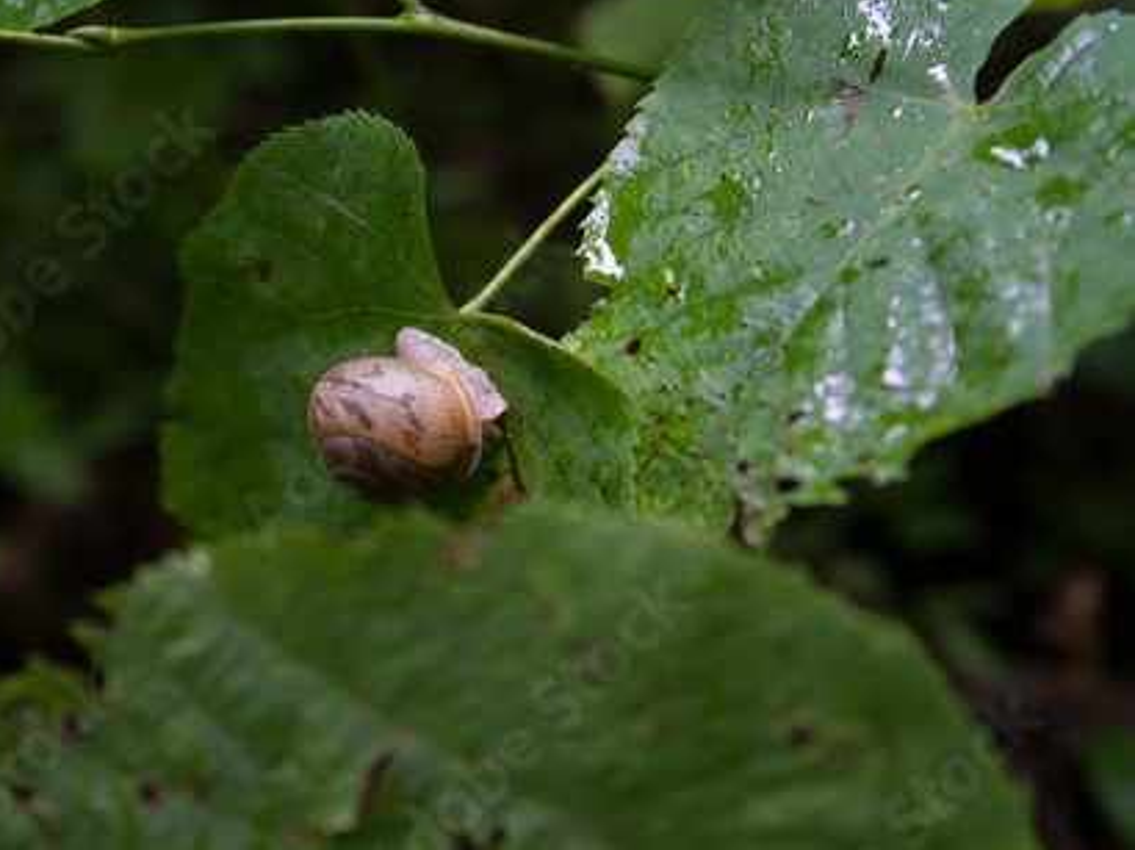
the thin branch at pixel [535, 239] distance to camera = 200 mm
the green leaf at pixel [336, 305] width (real) = 63 mm
the thin branch at pixel [535, 239] physical width = 2 mm
the snail shell at pixel [405, 419] width estimate = 21 mm
